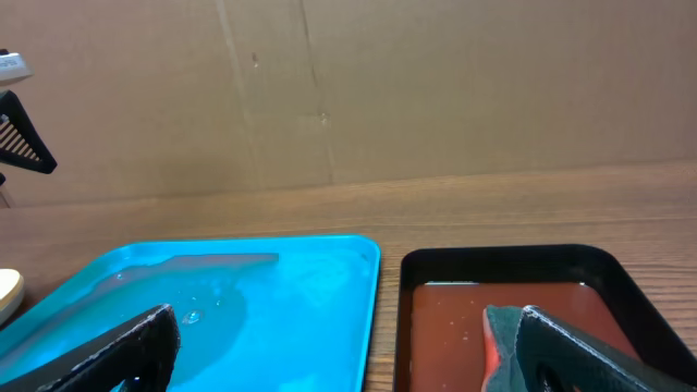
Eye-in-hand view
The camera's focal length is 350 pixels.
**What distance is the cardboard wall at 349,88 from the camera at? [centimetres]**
Approx. 58.7 centimetres

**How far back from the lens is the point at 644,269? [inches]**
Approx. 13.6 inches

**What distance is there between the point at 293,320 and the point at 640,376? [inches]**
Approx. 12.8 inches

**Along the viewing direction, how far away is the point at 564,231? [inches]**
Approx. 16.6 inches

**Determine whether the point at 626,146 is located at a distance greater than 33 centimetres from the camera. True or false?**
True

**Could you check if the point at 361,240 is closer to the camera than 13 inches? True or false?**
False

